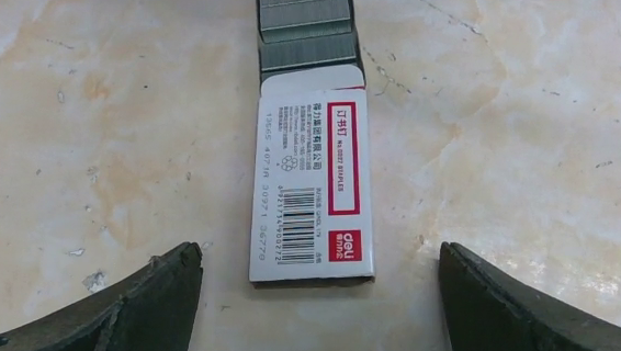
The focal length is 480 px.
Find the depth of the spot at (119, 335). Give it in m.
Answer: 0.088 m
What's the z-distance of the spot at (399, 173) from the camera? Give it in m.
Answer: 0.167 m
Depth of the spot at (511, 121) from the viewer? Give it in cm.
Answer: 17.1 cm
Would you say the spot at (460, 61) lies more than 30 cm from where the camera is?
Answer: No
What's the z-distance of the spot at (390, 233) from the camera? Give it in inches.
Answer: 6.2 in
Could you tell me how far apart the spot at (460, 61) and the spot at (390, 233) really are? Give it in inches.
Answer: 3.0 in
